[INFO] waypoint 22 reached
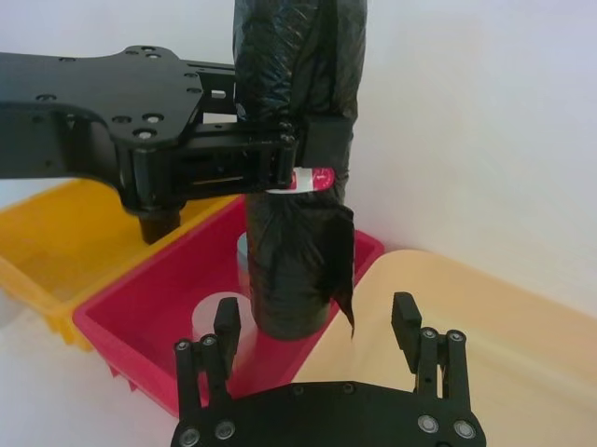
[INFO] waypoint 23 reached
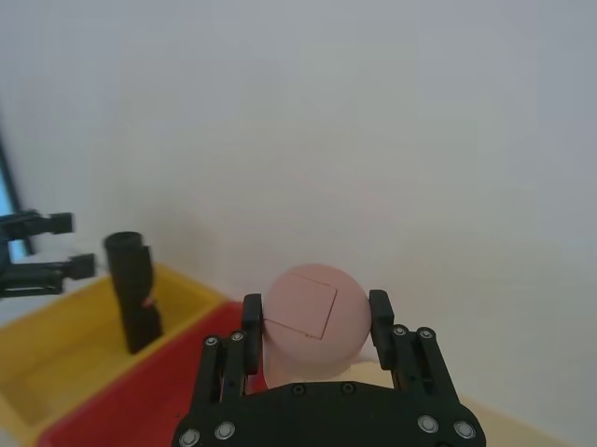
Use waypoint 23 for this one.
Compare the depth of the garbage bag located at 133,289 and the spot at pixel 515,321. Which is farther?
garbage bag located at 133,289
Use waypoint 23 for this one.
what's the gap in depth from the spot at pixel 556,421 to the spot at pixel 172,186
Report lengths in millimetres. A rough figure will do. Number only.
175
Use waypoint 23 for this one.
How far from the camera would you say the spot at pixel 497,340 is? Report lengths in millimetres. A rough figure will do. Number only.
318
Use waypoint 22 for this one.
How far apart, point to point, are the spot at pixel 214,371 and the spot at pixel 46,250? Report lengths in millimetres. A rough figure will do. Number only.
397
